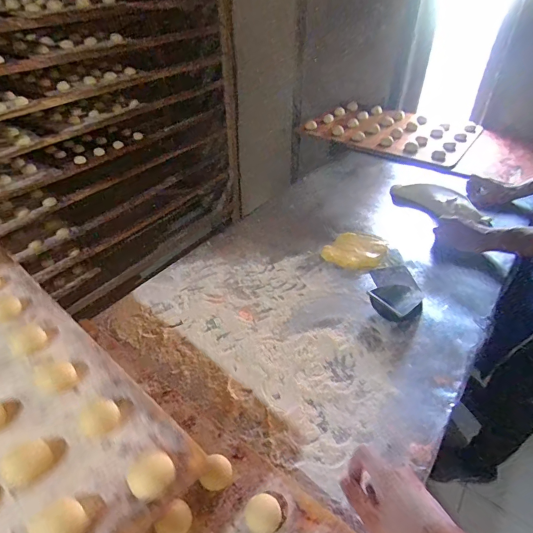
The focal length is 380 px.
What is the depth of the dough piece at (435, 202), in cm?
105.2
